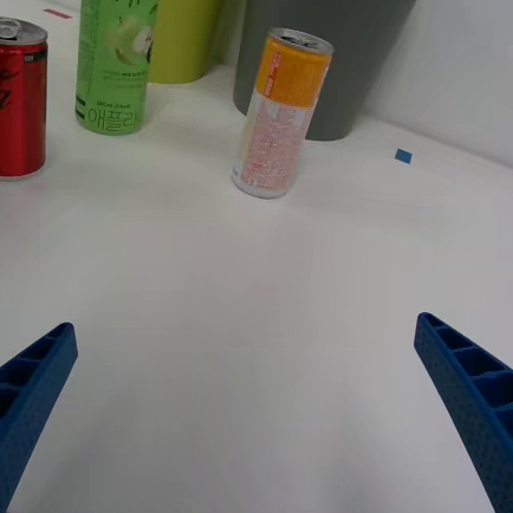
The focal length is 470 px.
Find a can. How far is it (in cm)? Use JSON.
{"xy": [5, 71], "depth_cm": 29.2}
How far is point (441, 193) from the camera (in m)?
0.51
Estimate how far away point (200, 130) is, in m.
0.49
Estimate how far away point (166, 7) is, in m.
0.52
